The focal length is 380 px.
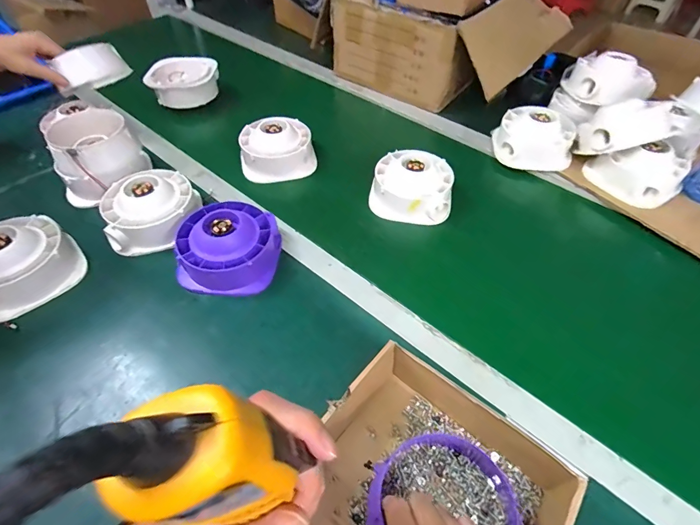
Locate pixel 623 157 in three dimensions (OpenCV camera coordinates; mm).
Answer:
(453, -174, 626)

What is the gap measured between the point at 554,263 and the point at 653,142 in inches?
10.76

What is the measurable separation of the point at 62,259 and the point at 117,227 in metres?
0.077

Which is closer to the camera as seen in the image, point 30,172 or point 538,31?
point 30,172

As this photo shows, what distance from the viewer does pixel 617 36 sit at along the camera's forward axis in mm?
1559

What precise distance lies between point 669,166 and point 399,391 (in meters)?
0.593

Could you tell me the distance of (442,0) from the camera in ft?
2.628

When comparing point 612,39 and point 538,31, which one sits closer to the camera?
point 538,31

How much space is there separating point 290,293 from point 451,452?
279 mm

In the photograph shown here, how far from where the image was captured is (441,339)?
473 millimetres

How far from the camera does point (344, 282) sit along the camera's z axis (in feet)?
1.748

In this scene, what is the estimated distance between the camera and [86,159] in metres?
0.574

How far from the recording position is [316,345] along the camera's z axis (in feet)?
1.607

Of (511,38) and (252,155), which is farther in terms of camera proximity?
(511,38)

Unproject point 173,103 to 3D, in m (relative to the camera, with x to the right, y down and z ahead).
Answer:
(-0.369, -0.334, 0.792)

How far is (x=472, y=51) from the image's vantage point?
2.312 feet

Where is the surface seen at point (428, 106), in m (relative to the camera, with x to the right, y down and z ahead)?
(0.172, -0.340, 0.824)

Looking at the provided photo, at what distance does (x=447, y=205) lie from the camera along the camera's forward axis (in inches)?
24.13

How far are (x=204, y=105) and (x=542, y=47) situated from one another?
770 millimetres

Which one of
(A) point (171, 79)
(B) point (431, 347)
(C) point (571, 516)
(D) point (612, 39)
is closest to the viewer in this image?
(C) point (571, 516)

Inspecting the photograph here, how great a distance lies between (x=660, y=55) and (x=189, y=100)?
2049mm

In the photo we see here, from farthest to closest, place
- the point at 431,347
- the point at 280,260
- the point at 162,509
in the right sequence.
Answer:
the point at 280,260
the point at 431,347
the point at 162,509

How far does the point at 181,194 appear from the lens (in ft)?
1.867
